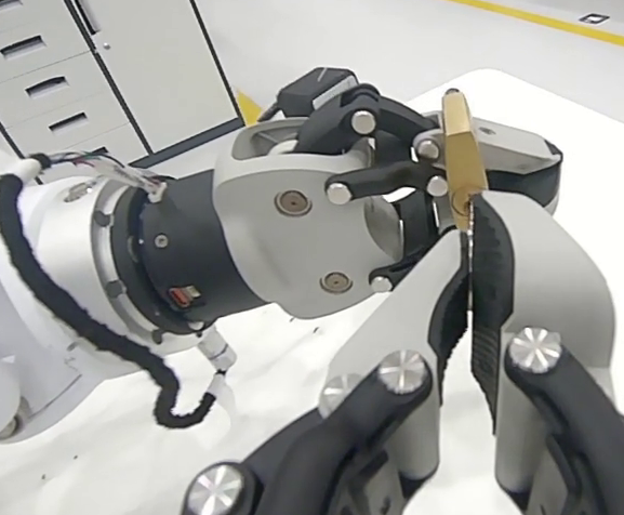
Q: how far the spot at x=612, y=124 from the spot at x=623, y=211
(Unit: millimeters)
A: Just about 130 millimeters.
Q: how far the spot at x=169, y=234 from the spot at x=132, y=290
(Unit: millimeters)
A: Just about 23 millimeters.
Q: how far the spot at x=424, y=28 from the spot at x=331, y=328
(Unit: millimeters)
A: Just about 2620 millimeters.
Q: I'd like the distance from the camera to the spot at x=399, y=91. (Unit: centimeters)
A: Depth: 216.7 centimeters.
